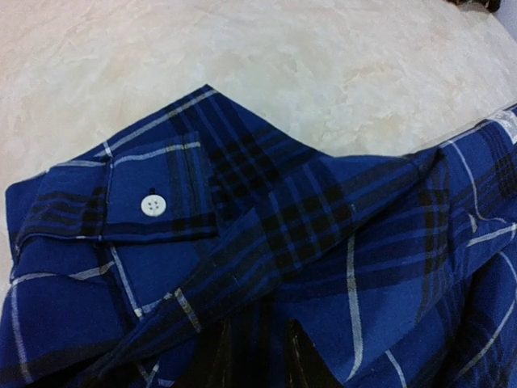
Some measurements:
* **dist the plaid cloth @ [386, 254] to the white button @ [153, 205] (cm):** 11.0
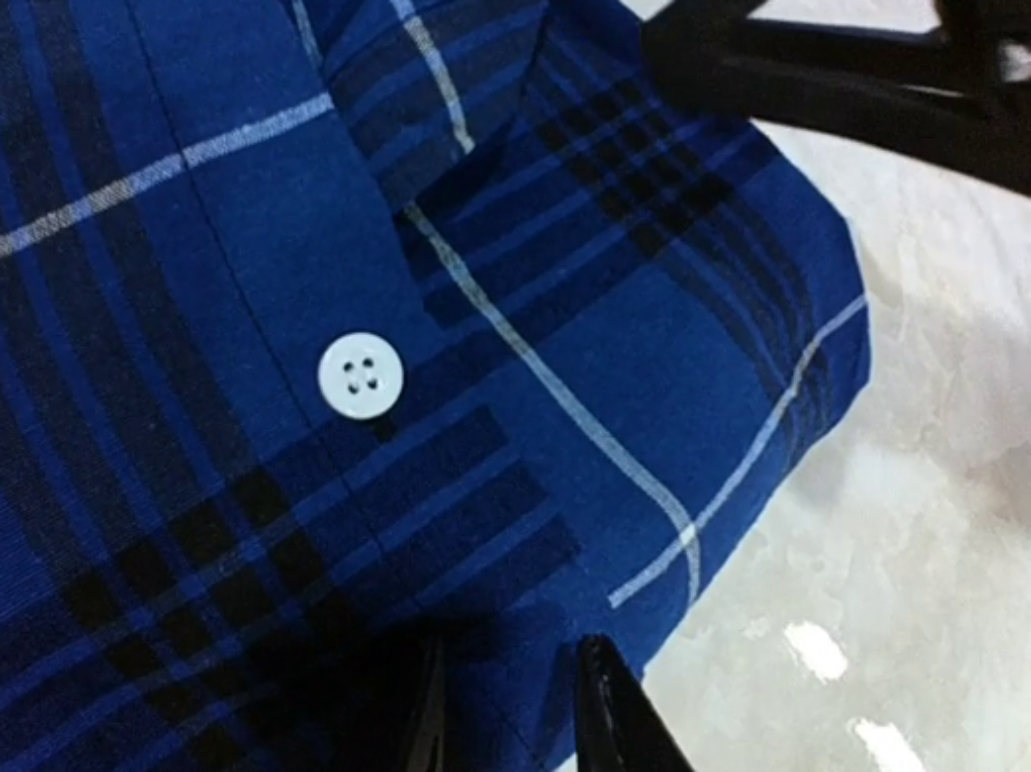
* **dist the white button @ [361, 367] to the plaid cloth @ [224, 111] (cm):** 4.3
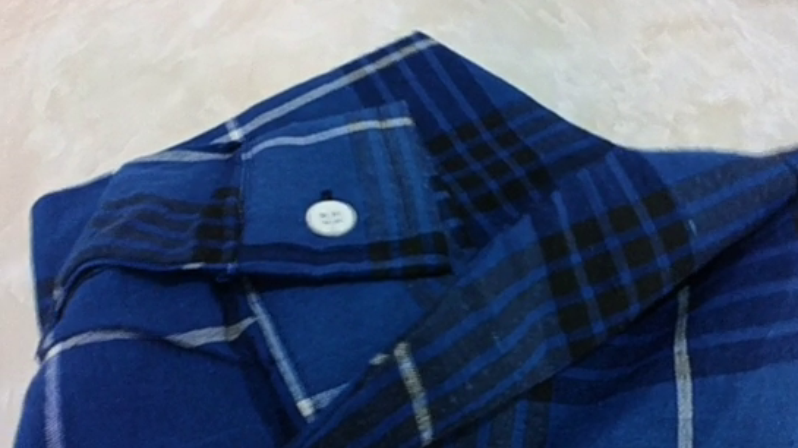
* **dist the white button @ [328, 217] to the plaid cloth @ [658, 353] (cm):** 9.0
